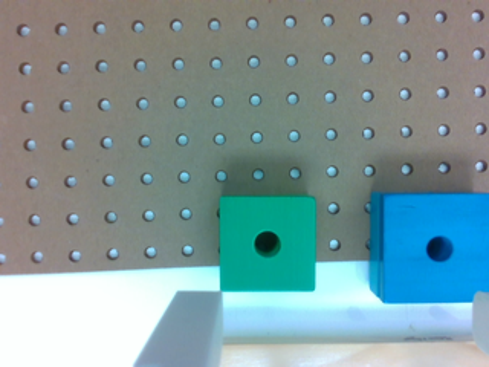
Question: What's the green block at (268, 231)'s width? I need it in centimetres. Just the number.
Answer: 5.7

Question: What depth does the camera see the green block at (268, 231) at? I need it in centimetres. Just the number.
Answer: 30.7

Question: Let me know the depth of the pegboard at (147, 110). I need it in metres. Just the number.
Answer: 0.306

